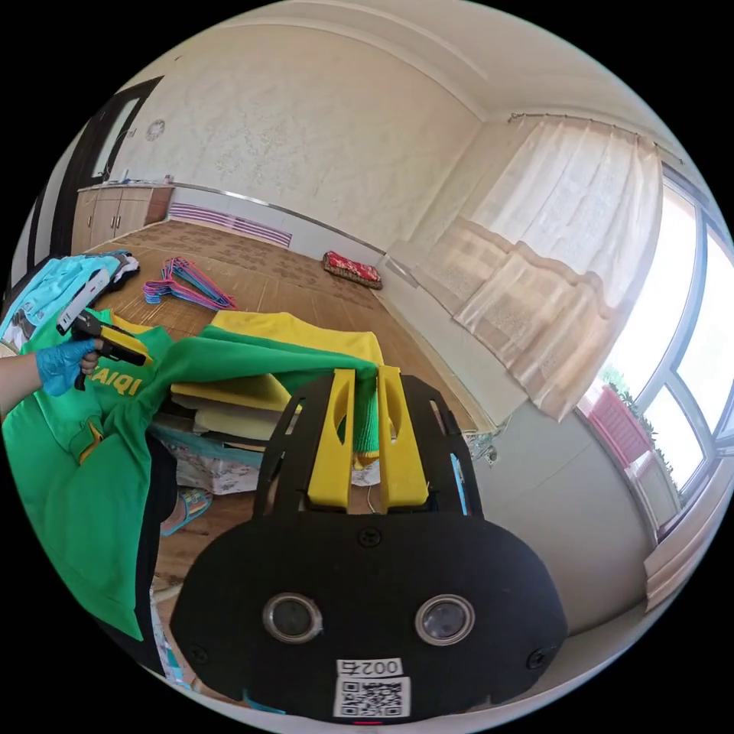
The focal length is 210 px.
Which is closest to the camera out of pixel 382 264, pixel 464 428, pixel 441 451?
pixel 441 451

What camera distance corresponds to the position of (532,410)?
1.010 meters

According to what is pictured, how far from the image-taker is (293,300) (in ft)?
3.463

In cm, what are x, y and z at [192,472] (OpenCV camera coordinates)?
(-49.5, 28.0, 43.3)

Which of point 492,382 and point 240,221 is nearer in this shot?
point 492,382

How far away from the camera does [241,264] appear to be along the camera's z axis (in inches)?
43.77

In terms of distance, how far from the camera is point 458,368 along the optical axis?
1295mm

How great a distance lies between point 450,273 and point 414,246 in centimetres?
79.0

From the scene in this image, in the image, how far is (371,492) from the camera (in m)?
1.051

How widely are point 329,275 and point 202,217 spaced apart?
1470mm

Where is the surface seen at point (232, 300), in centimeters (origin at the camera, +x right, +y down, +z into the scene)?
(-49.3, -25.5, 65.0)

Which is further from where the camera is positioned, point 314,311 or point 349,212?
point 349,212

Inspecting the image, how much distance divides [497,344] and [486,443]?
564 mm

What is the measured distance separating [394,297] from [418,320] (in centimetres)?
47.1

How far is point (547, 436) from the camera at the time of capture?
91.4cm

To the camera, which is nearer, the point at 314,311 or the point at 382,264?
the point at 314,311

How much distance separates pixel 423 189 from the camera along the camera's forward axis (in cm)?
193.2

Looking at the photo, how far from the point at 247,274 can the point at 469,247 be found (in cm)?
157.3

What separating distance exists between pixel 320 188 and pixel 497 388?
7.709 feet

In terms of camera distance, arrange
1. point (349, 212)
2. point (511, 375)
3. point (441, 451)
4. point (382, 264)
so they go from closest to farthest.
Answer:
1. point (441, 451)
2. point (511, 375)
3. point (349, 212)
4. point (382, 264)

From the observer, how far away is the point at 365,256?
228.7 centimetres

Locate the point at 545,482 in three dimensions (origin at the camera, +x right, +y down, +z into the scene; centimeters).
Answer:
(98.9, 62.0, 86.0)

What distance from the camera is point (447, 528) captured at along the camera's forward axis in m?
0.045
